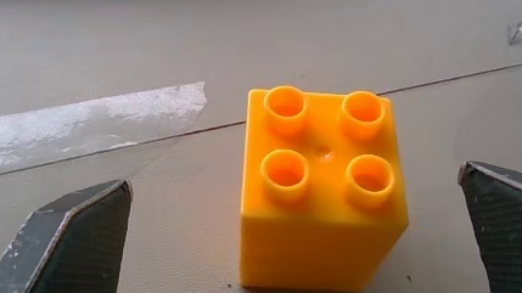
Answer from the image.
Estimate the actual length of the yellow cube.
The real-world length of the yellow cube comes to approximately 4.6 centimetres.
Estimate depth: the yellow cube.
The yellow cube lies at roughly 9.1 centimetres from the camera.
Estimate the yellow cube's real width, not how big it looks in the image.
The real-world width of the yellow cube is close to 3.2 centimetres.
